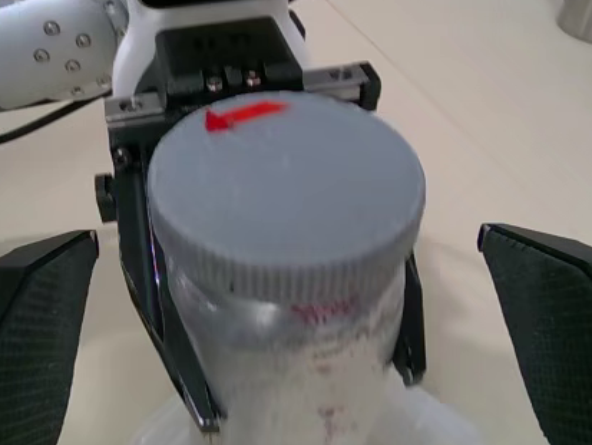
What's the distance to point (496, 175) from the camera position? 419 millimeters
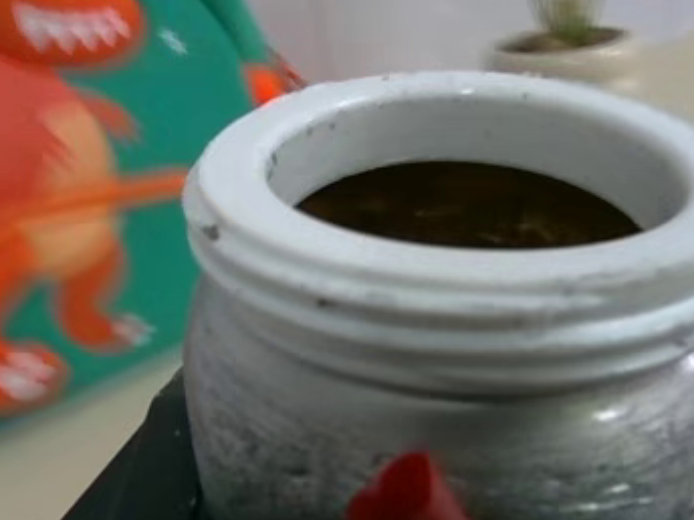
What's the distance to point (182, 37) from the camera position? 389 millimeters
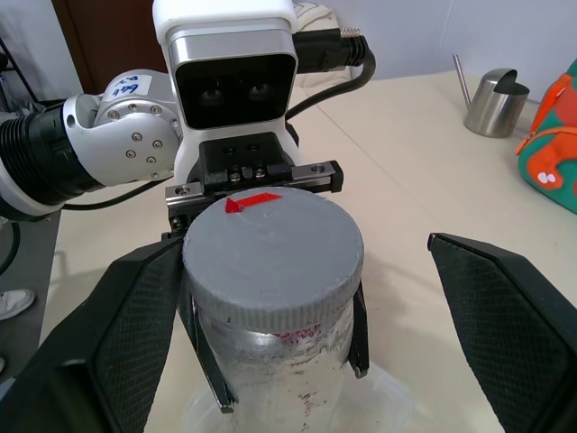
What's the distance to point (538, 274) from the camera position? 71 millimeters
